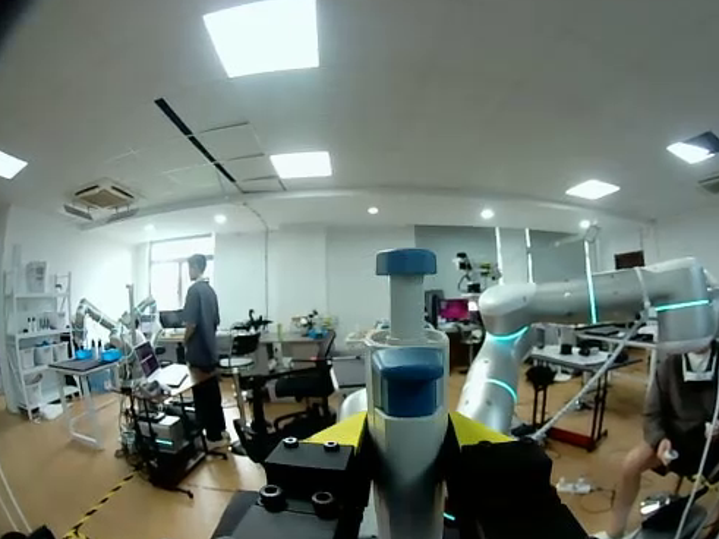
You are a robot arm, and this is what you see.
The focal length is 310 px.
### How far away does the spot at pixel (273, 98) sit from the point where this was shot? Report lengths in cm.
about 192.4cm

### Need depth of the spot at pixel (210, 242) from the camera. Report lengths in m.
about 5.238m

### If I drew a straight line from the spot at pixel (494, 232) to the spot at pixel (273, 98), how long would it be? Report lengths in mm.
about 4962mm

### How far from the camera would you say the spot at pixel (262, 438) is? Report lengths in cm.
about 130.6cm

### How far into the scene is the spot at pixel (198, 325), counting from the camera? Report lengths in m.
about 2.122m

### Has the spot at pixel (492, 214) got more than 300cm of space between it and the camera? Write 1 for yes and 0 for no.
1

